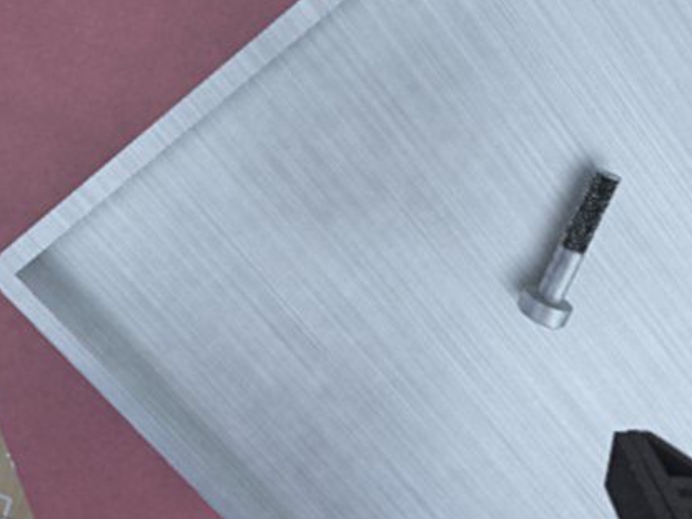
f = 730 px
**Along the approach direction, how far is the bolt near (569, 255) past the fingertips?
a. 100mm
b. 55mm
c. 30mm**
a

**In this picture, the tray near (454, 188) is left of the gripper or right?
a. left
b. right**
b

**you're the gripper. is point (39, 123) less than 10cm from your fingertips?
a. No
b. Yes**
a

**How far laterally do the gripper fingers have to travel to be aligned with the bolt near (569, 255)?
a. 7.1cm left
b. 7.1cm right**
b

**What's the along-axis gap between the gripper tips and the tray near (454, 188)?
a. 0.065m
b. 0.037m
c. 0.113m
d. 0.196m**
c

